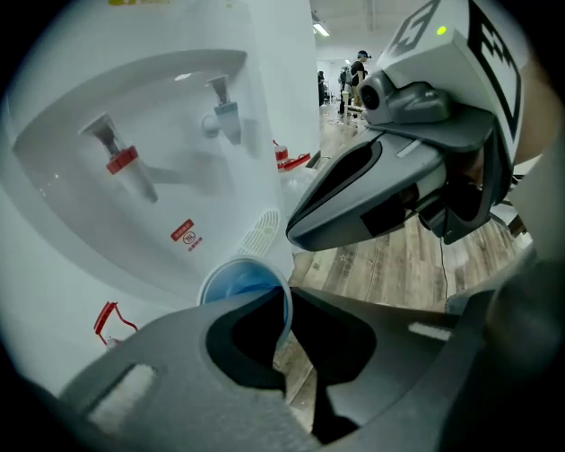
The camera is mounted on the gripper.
Distance of the point at <316, 137> from the lens in inches? Answer in a sentence.
Answer: From the lens, the point at <316, 137> is about 44.8 in away.
Distance of the point at <327, 128> relative to the point at <316, 137> in inches? Answer in a sentence.
Answer: Measured in 3D, the distance from the point at <316, 137> to the point at <327, 128> is 60.3 in.
Could you estimate how far the point at <385, 269> is from the camera in inches? Answer in a sentence.
Answer: The camera is separated from the point at <385, 269> by 23.5 in.
What's the depth to the point at <176, 258> in inches? Answer in a sentence.
Answer: The camera sees the point at <176, 258> at a depth of 6.3 in.
Farther one, the point at <341, 235> or the point at <244, 202>? Answer in a sentence.
Answer: Of the point at <341, 235> and the point at <244, 202>, the one farther from the camera is the point at <244, 202>.
For this image, determine the depth of the point at <295, 120>. (Unit: inches) Answer in a sentence.
Answer: The point at <295, 120> lies at roughly 28.7 in from the camera.
What's the camera depth reading for the point at <327, 128> in inches? Answer in a sentence.
Answer: The distance from the camera to the point at <327, 128> is 85.1 in.
Could you tell me how far apart the point at <244, 202> and the point at <385, 269> really are in inches? Answer in a sentence.
Answer: The direct distance between the point at <244, 202> and the point at <385, 269> works out to 29.9 in.
